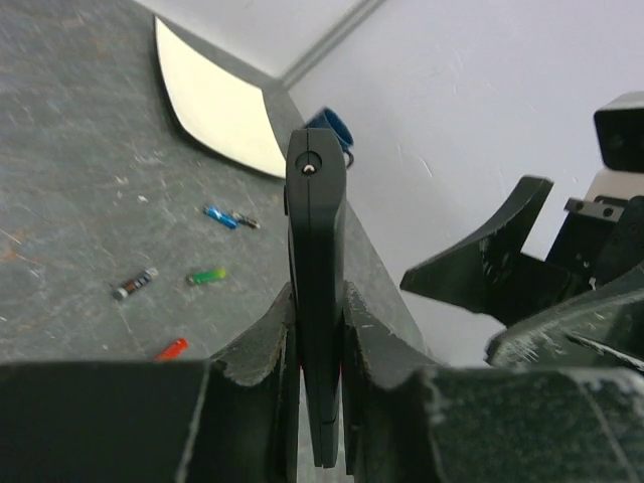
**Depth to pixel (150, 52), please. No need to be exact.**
Pixel (150, 52) sits about 52 centimeters away.

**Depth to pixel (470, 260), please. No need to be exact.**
Pixel (470, 260) sits about 25 centimeters away.

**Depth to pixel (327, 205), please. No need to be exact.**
Pixel (327, 205) sits about 8 centimeters away.

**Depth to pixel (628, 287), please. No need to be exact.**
Pixel (628, 287) sits about 17 centimeters away.

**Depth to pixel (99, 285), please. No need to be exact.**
Pixel (99, 285) sits about 30 centimeters away.

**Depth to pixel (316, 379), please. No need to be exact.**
Pixel (316, 379) sits about 12 centimeters away.

